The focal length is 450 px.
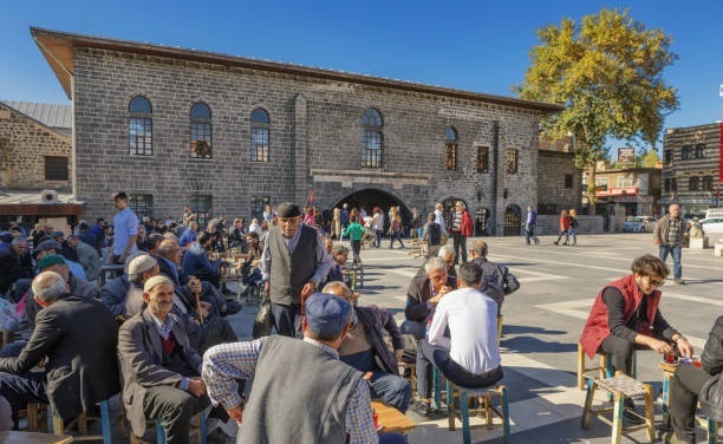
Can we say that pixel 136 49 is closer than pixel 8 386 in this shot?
No

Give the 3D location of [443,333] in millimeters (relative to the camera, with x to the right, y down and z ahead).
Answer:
(715, 973, 3936)

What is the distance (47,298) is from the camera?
3346 millimetres

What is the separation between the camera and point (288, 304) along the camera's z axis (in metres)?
4.55

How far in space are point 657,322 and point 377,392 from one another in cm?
294

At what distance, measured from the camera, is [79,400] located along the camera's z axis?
10.4 ft

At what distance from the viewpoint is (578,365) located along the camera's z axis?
4969 millimetres

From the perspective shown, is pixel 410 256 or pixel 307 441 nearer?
pixel 307 441

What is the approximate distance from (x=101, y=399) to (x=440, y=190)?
24.2 meters

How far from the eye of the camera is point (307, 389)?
1.79 meters

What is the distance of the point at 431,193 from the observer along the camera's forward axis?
26.1 meters

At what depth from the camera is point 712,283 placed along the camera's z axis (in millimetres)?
10922

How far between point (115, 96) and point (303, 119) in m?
8.16

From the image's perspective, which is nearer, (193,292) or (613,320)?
(613,320)

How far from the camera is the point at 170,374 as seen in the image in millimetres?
3225

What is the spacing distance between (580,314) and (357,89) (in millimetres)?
18561

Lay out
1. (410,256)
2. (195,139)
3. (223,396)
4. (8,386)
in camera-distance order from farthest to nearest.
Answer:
(195,139)
(410,256)
(8,386)
(223,396)

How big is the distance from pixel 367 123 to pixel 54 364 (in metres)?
22.2

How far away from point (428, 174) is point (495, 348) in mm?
22736

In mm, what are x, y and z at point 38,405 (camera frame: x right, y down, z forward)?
(-2569, 1460, 3592)

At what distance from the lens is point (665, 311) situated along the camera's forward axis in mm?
8016

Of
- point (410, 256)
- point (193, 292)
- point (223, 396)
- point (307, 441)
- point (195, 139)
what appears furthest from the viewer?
point (195, 139)

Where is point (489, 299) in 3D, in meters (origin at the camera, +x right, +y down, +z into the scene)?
(1.06, 0.64, 3.74)
